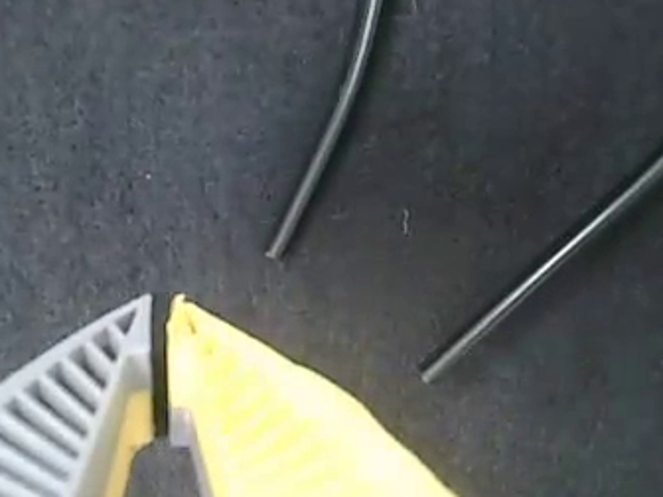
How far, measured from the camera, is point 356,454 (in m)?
0.100

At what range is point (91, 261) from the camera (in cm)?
15.8

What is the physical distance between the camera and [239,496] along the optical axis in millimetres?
95

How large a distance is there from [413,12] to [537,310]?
0.056 m

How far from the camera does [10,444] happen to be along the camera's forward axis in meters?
0.098

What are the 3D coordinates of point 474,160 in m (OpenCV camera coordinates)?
(0.025, -0.015, 0.160)

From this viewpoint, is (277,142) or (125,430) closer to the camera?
(125,430)

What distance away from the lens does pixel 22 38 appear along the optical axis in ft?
0.491

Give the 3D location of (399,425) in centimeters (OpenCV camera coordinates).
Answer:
(1.2, 3.2, 16.8)

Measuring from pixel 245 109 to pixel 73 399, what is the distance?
66mm

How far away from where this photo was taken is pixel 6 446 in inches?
3.80

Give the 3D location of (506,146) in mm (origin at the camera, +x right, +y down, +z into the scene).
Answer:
(30, -18, 160)

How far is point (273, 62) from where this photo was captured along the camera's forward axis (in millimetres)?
154

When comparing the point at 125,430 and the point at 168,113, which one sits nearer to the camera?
the point at 125,430

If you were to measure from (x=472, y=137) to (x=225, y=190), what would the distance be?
4.4cm

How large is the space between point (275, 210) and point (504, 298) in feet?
0.141

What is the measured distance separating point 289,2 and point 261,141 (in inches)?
0.95

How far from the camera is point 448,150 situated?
0.159 meters

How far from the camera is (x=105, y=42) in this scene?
15.1 cm

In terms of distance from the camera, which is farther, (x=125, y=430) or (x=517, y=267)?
(x=517, y=267)

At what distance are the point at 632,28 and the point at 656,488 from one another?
8.1 centimetres
